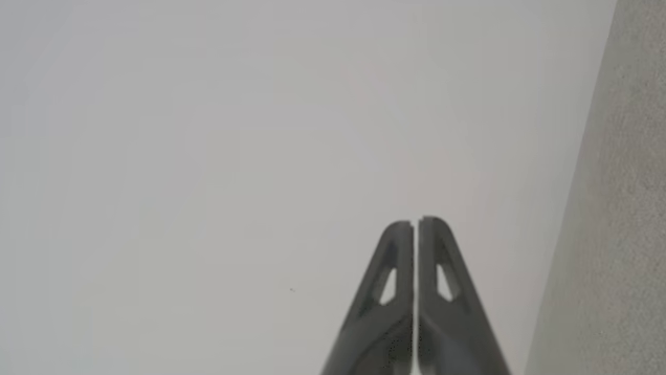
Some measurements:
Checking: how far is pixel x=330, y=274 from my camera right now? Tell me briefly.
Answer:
The depth of pixel x=330, y=274 is 28 in.
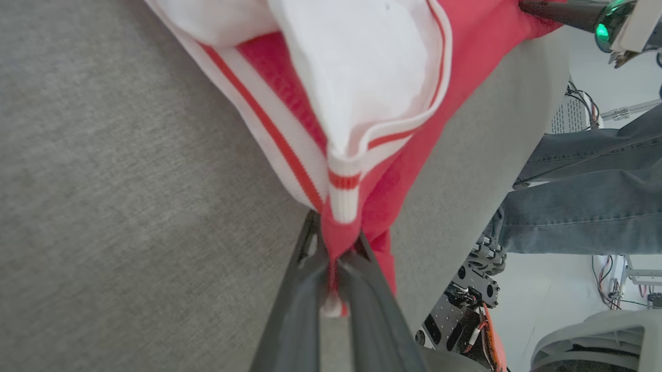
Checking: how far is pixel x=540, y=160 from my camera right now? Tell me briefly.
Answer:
The depth of pixel x=540, y=160 is 41 in.
